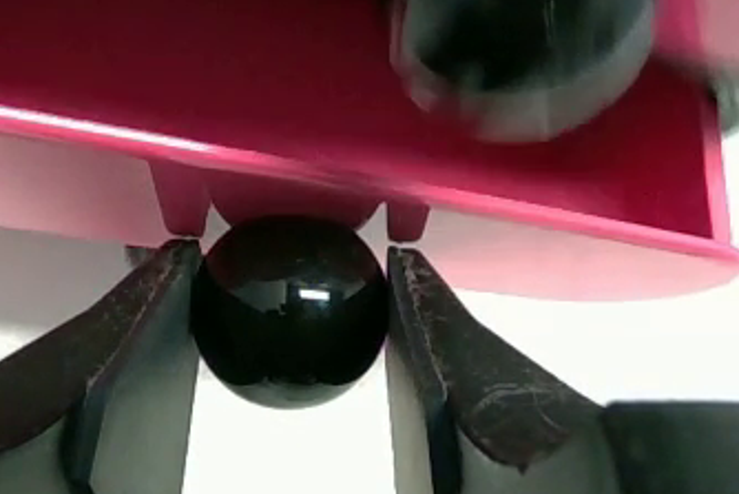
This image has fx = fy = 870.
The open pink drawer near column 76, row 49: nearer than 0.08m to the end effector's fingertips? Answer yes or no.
Yes.
